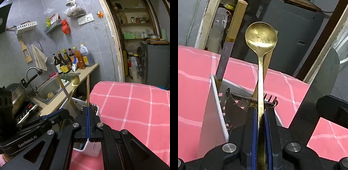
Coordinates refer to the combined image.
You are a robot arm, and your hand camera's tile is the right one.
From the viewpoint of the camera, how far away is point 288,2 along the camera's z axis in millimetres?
1187

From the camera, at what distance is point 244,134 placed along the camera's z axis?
0.094 m

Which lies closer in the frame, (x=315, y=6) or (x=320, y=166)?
(x=320, y=166)

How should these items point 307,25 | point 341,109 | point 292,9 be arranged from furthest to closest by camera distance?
point 307,25 → point 292,9 → point 341,109

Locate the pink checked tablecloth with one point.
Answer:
[181,92]

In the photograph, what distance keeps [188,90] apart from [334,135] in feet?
1.199

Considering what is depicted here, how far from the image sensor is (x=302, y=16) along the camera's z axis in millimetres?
1239

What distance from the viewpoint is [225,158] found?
76 mm

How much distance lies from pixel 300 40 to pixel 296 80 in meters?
0.903

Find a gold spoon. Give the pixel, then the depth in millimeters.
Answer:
[261,42], 149 millimeters

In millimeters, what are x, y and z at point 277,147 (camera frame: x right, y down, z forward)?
(7, 31, 85)

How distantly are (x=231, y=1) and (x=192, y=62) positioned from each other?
5.848 feet

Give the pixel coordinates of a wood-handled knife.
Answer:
(234,36)

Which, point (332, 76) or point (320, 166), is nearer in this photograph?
point (320, 166)

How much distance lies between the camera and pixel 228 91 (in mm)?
159

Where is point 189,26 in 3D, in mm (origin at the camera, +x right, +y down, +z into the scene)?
(-346, -267, 759)

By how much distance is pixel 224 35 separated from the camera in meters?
1.791

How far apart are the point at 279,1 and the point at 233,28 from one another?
111.3cm

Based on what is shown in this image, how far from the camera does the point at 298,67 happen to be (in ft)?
5.039

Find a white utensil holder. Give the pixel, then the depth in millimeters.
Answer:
[212,120], 147 millimeters

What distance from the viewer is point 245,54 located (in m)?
1.372
